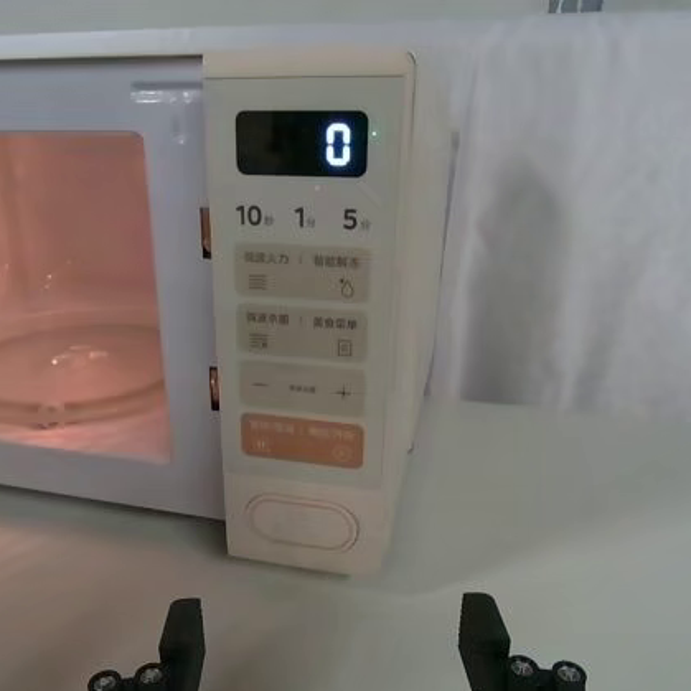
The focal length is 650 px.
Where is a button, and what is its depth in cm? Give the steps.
Pixel: (297, 521)
Endpoints: (247, 515), (357, 530)
Span in pixels = √((357 − 247)² + (530 − 515)²) = 111 px
Actual span ≈ 5.6 cm
Depth = focal length × actual span / span in pixels = 650 × 5.6 / 111 = 32.8 cm
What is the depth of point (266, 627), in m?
0.317
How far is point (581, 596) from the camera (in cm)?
33.8
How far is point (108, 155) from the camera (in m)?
0.591
